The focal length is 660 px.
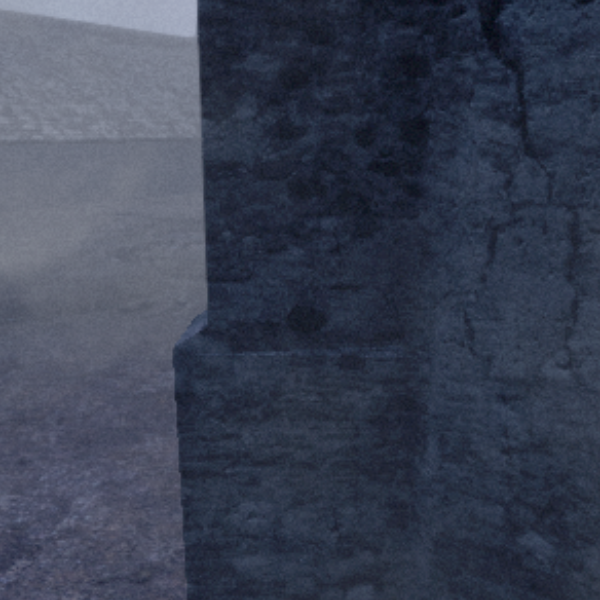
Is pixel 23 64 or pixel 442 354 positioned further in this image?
pixel 23 64

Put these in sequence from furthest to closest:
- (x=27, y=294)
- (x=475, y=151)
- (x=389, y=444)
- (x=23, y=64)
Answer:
(x=23, y=64) → (x=27, y=294) → (x=389, y=444) → (x=475, y=151)

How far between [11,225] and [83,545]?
2028 centimetres

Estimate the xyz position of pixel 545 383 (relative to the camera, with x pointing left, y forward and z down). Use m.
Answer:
(-1.28, 3.45, 0.42)

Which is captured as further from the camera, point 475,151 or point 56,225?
point 56,225

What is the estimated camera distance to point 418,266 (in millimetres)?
3774

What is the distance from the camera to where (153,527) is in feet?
20.3

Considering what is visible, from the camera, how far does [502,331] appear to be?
11.6ft

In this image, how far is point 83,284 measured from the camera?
1508cm

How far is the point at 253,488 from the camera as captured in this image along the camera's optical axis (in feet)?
13.7

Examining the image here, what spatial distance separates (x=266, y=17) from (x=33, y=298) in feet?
38.6

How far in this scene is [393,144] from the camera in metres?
3.65

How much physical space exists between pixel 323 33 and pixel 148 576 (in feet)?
14.5

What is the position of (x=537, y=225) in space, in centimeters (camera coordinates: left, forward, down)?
(-121, 329, -39)

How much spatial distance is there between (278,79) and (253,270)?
1.09 meters

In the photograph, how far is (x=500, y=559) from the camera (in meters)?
3.84

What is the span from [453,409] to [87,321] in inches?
384

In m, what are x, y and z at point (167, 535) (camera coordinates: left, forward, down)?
(1.17, 6.08, 2.05)

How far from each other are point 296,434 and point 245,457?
0.35m

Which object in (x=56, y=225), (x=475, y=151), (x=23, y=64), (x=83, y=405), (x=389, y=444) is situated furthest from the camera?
(x=23, y=64)

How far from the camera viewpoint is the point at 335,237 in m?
3.80

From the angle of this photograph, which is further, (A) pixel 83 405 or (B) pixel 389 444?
(A) pixel 83 405

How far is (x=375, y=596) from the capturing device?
4399 mm
